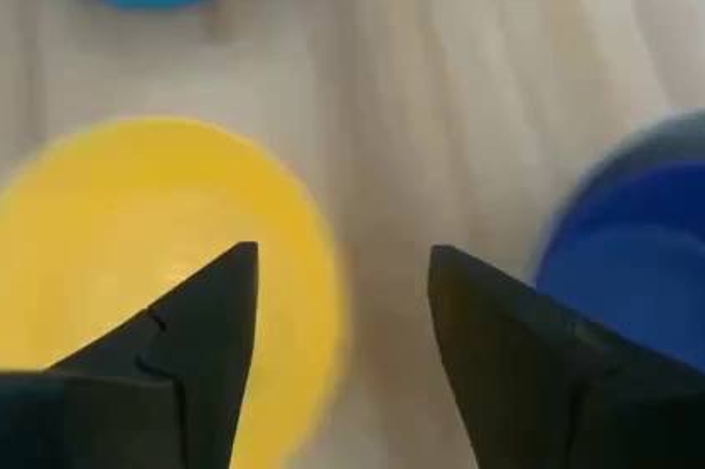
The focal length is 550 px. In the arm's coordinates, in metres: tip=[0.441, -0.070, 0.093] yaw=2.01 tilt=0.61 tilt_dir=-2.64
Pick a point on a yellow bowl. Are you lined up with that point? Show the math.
Yellow bowl: pixel (150, 191)
Going straight down, the gripper lands at: (346, 278)
Error right in the picture ~ -0.070 m
Error up in the picture ~ 0.033 m
Picture right, in the arm's axes = (cos(yaw), sin(yaw)) = (cos(2.01), sin(2.01)) = (-0.425, 0.905)
Picture up, in the arm's axes = (-sin(yaw), cos(yaw)) = (-0.905, -0.425)
Move = error right * picture right + error up * picture up = -0.070 * (-0.425, 0.905) + 0.033 * (-0.905, -0.425) = (0.000, -0.077) m
Goal = tip + move = (0.441, -0.070) + (0.000, -0.077) = (0.441, -0.147) m
Distance to move = sqrt(0.000**2 + (-0.077)**2) = 0.077 m
Lined up (within 0.02 m)? 0.077 >= 0.02, so no
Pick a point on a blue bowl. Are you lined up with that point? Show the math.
Blue bowl: pixel (695, 257)
Going straight down, the gripper lands at: (346, 278)
Error right in the picture ~ 0.129 m
Error up in the picture ~ 0.009 m
Picture right, in the arm's axes = (cos(yaw), sin(yaw)) = (cos(2.01), sin(2.01)) = (-0.425, 0.905)
Picture up, in the arm's axes = (-sin(yaw), cos(yaw)) = (-0.905, -0.425)
Move = error right * picture right + error up * picture up = 0.129 * (-0.425, 0.905) + 0.009 * (-0.905, -0.425) = (-0.063, 0.113) m
Goal = tip + move = (0.441, -0.070) + (-0.063, 0.113) = (0.378, 0.043) m
Distance to move = sqrt((-0.063)**2 + 0.113**2) = 0.129 m
Lined up (within 0.02 m)? 0.129 >= 0.02, so no
